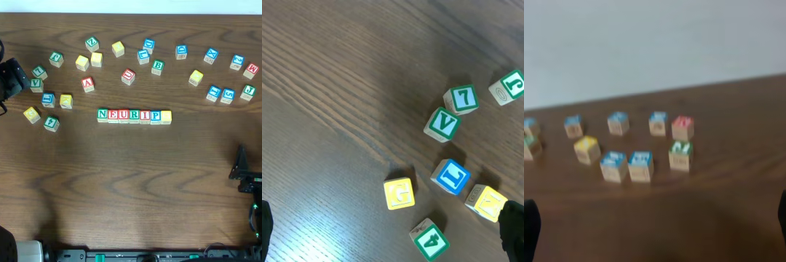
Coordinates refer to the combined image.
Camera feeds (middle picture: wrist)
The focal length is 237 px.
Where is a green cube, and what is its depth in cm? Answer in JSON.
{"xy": [429, 239], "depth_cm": 25.6}
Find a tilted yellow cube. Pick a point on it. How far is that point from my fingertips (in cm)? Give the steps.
Where the fingertips would meet: at (381, 215), depth ~ 9.5 cm
Tilted yellow cube: at (487, 202), depth ~ 26.4 cm
Ahead = object depth - fingertip depth = 26.4 - 9.5 = 16.9 cm
Right of the fingertips ~ 11.7 cm
Down from the fingertips ~ 4.6 cm
Total distance = sqrt(ahead**2 + right**2 + down**2) = sqrt(16.9**2 + 11.7**2 + 4.6**2) = 21.1 cm
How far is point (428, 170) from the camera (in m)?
0.297
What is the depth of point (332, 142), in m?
0.298
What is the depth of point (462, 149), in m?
0.303
